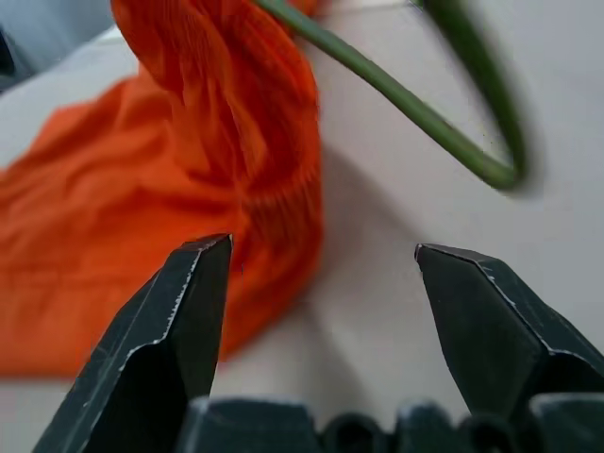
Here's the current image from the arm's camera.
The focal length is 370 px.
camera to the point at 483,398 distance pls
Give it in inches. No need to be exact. 3 in
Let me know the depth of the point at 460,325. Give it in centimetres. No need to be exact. 8 cm
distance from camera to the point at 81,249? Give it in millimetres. 202 mm
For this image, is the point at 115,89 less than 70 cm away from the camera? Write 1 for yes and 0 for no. 1
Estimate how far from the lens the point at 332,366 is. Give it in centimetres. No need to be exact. 13 cm
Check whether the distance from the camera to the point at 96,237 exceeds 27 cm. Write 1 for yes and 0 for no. 0
